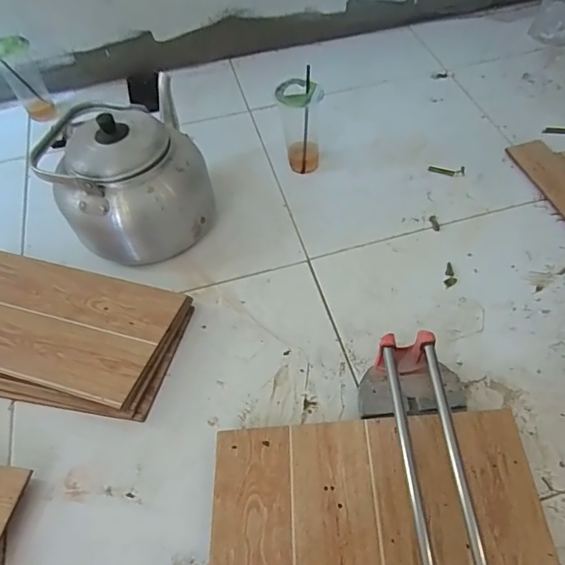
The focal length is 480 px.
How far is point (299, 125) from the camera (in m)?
0.895
